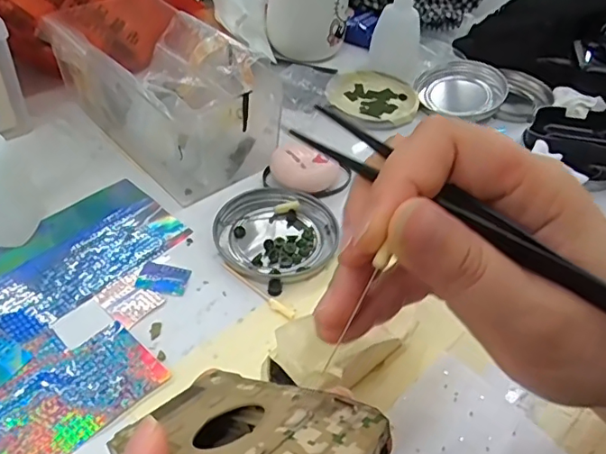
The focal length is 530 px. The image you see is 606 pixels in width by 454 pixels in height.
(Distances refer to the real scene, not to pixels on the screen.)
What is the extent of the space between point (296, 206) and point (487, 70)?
0.25m

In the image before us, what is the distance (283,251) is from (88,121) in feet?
0.67

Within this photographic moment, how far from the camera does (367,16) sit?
21.97 inches

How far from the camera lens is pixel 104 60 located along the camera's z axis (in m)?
0.35

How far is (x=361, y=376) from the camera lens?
0.28 m

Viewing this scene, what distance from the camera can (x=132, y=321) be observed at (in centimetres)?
29.5

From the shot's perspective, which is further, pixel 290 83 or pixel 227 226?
pixel 290 83

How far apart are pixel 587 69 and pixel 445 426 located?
35.1cm

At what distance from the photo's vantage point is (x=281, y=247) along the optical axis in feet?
1.11

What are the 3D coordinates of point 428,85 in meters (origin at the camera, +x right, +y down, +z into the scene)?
(0.119, -0.134, 0.501)

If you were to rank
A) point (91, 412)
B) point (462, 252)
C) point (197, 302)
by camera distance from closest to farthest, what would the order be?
point (462, 252) → point (91, 412) → point (197, 302)

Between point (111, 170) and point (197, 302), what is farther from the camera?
point (111, 170)

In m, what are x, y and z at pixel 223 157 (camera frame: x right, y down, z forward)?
(-0.056, -0.049, 0.374)

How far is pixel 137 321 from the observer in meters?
0.29

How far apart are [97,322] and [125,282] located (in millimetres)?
30

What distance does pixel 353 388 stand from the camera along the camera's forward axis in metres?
0.28

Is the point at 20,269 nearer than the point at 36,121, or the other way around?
the point at 20,269

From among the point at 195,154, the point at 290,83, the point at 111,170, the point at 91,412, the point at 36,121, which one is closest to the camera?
the point at 91,412

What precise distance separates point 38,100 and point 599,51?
0.50 m

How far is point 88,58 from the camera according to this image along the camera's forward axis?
0.36 meters

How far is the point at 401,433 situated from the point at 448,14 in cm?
44.6

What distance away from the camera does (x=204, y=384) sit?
20.6 cm

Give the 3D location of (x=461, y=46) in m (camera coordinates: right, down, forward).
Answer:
(0.153, -0.174, 0.513)
